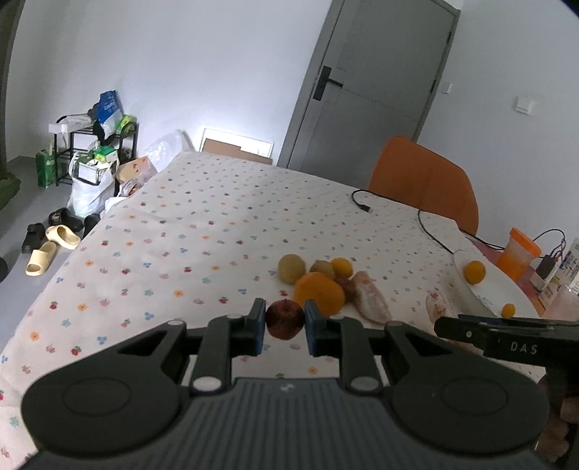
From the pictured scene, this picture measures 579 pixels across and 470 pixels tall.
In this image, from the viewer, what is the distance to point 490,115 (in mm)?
984

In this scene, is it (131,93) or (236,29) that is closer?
(236,29)

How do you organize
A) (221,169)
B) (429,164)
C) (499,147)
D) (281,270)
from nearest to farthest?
(281,270), (221,169), (429,164), (499,147)

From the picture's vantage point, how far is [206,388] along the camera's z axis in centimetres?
5.8

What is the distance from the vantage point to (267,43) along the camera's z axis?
1292 mm

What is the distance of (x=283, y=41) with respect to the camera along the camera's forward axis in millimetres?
1289

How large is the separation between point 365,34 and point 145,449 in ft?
6.178

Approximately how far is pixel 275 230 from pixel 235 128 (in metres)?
1.466

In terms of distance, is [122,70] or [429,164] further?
[122,70]

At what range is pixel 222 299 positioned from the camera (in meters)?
0.212

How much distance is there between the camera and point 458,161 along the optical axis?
124.0cm

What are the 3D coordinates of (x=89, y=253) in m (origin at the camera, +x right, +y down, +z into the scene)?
(-0.180, 0.010, 0.196)

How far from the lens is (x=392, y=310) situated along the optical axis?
264 mm

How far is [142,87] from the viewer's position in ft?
4.405

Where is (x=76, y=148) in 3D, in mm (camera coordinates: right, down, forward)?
(-1560, -694, 1433)

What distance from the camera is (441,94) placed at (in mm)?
1393

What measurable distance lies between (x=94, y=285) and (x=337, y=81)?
1693mm

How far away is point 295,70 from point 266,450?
1738mm

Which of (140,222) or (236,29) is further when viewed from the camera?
(236,29)

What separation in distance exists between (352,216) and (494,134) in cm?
117.0

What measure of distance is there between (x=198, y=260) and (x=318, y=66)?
1594 mm

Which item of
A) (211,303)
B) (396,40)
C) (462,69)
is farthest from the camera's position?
(396,40)

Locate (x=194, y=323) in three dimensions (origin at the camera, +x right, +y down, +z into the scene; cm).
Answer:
(-6.8, 5.9, 18.3)
